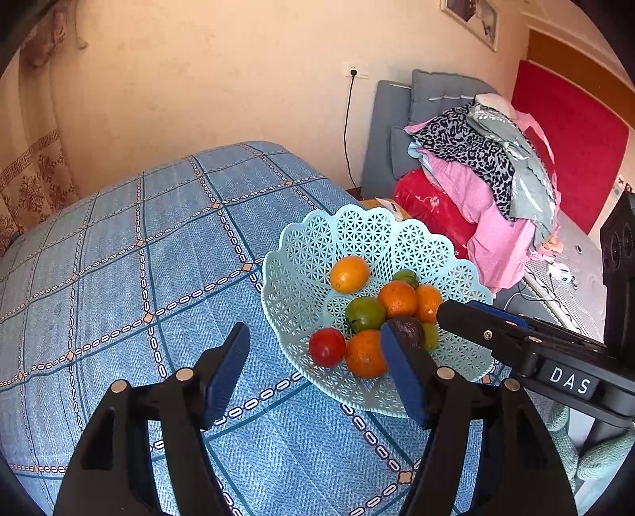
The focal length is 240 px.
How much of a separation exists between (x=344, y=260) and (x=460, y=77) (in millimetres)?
1870

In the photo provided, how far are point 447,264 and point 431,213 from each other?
1.109 metres

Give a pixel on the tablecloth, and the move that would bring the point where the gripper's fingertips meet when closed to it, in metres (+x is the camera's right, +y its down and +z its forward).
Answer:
(119, 278), offset (-0.250, -0.014, 0.109)

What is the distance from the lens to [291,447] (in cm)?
14.8

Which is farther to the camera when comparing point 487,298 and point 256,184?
point 256,184

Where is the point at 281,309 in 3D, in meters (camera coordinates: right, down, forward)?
(-0.025, 0.035, 0.178)

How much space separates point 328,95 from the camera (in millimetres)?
1110

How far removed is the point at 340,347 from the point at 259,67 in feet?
3.961

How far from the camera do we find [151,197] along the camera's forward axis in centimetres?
35.9

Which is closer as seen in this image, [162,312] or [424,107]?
[162,312]

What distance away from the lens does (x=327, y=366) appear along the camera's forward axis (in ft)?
0.523

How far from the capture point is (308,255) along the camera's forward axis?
0.796ft

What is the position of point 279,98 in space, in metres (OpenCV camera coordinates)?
(-0.178, -0.810, 1.006)

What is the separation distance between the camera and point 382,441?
0.149m

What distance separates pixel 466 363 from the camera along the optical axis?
0.537ft

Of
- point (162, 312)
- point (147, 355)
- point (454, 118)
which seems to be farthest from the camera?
point (454, 118)

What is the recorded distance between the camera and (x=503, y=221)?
856mm

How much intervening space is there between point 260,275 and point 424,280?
18.3 cm
